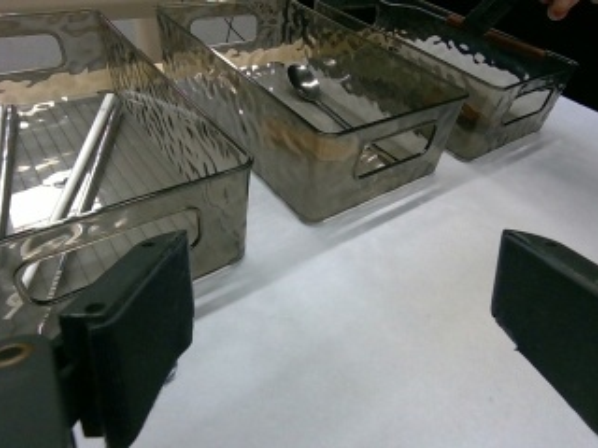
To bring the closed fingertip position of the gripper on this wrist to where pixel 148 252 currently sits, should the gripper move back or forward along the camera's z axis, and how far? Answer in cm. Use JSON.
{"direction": "back", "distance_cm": 3.2}

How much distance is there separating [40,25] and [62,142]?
0.324 ft

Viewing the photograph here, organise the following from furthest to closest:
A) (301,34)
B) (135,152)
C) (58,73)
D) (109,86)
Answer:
(301,34)
(109,86)
(58,73)
(135,152)

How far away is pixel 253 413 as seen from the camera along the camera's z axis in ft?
0.640

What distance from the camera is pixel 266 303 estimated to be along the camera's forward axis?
24.3 cm

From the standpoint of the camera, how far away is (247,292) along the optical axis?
0.811 feet

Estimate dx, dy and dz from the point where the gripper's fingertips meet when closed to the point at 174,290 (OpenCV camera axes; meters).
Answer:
(-0.038, 0.006, -0.030)

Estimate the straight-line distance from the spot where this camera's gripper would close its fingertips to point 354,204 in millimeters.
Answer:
201

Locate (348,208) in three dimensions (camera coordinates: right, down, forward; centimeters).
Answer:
(3.8, -1.2, 31.0)

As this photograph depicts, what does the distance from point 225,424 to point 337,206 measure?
0.165 metres

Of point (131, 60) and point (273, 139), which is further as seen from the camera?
point (131, 60)

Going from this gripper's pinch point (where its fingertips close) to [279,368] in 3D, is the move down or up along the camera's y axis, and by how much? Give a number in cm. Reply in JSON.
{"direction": "down", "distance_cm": 6.9}

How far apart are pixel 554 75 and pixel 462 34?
15.6cm

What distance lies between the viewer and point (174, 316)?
8.3 cm

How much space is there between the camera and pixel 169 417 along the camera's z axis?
0.190 meters

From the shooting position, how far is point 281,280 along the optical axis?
0.257m

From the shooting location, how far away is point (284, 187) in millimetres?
301

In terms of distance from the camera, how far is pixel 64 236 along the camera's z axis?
6.80 inches

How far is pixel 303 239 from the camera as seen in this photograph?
286 mm

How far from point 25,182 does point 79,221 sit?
0.536 feet

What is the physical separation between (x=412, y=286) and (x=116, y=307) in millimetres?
228

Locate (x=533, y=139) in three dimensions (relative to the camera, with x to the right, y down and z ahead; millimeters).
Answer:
(260, -94, 438)

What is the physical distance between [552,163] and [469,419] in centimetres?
31.2

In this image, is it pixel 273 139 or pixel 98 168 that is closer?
pixel 273 139

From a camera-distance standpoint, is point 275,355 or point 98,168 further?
point 98,168

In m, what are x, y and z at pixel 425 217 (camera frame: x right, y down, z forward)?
(0.100, -0.005, 0.317)

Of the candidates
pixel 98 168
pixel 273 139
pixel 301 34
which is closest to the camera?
pixel 273 139
